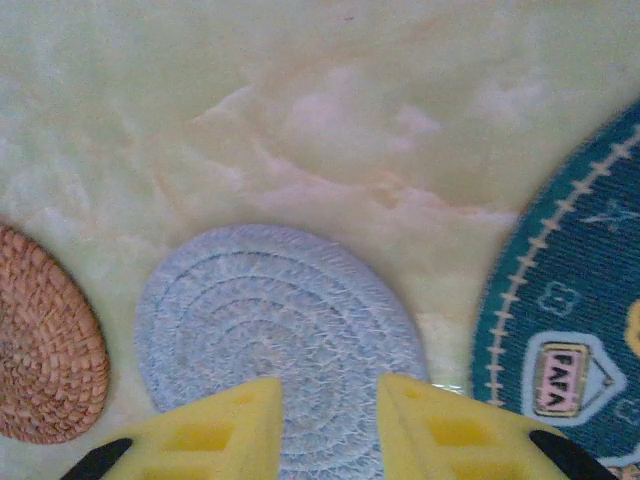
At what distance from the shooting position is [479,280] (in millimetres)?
109

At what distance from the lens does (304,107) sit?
108 millimetres

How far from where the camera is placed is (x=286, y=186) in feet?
0.38

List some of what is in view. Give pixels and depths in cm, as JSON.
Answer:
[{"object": "brown woven coaster", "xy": [41, 350], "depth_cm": 15.8}]

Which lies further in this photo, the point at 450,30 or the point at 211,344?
the point at 211,344

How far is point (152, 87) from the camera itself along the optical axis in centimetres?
11.7

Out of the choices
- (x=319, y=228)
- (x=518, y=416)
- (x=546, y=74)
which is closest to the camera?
(x=518, y=416)

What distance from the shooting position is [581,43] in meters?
0.09

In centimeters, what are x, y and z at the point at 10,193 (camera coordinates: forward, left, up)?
(14.4, 11.7, 1.8)

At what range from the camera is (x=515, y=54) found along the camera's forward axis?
0.300 feet

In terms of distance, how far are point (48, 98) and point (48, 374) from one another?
0.365ft

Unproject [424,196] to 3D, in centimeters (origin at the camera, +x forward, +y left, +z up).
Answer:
(10.6, -2.8, 1.2)

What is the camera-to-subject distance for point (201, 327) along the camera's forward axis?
0.435 ft

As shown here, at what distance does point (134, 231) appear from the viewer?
0.441 feet

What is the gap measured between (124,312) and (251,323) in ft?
0.18

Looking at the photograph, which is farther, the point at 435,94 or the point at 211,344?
the point at 211,344

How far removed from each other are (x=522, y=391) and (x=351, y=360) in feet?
0.17

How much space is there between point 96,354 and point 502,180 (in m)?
0.16
